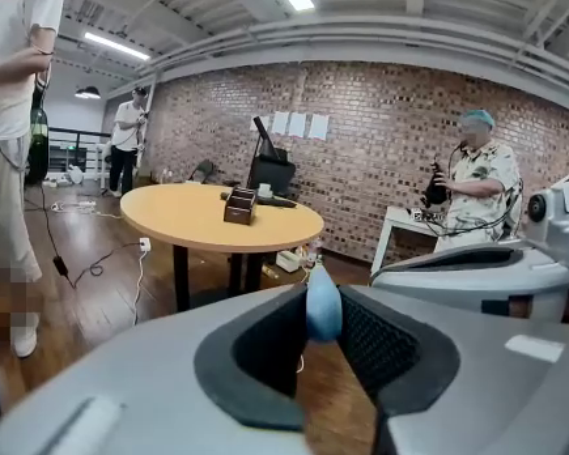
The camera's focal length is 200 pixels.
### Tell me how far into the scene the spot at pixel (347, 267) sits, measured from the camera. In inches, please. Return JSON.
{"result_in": 85}

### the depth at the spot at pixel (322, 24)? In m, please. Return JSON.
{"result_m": 1.46}

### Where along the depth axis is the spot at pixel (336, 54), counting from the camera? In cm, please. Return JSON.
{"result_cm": 176}

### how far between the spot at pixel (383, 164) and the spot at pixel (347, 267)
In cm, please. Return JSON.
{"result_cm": 123}

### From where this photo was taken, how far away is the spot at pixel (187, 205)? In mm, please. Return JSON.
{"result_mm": 866}

